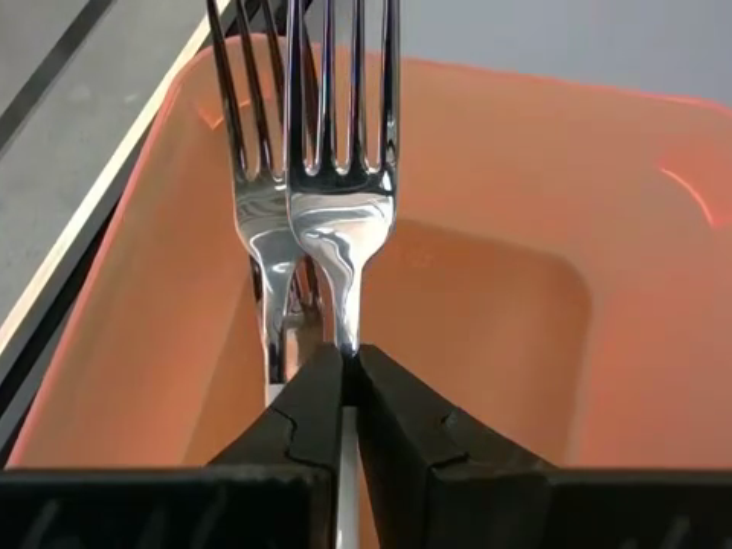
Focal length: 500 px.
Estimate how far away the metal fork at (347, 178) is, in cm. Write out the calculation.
True size ≈ 2.4 cm
Edges: (285, 178), (397, 178)
Apparent size = 397 − 285 = 112 px
Distance from the camera = focal length × true size ÷ apparent size = 500 × 2.4 ÷ 112 = 10.7 cm
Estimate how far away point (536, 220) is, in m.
0.156
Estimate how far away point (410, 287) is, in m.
0.155
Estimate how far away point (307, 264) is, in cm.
11.6
